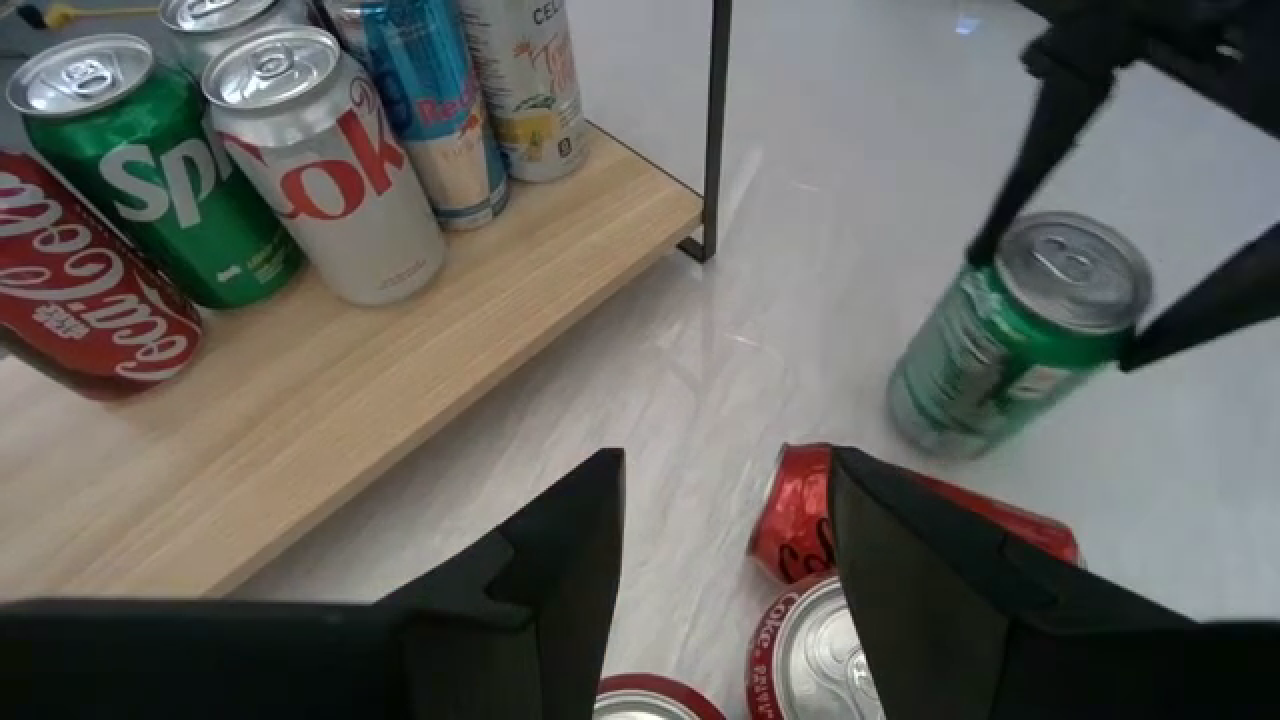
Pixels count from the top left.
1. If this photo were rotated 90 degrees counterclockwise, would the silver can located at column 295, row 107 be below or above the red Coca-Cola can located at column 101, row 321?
above
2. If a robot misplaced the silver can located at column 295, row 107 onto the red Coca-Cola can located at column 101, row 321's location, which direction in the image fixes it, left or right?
right
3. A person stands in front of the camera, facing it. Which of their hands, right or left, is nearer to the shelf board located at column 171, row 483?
right
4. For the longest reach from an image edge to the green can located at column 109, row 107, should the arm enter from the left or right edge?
right
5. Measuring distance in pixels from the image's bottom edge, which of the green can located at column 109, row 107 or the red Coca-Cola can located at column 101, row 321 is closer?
the red Coca-Cola can
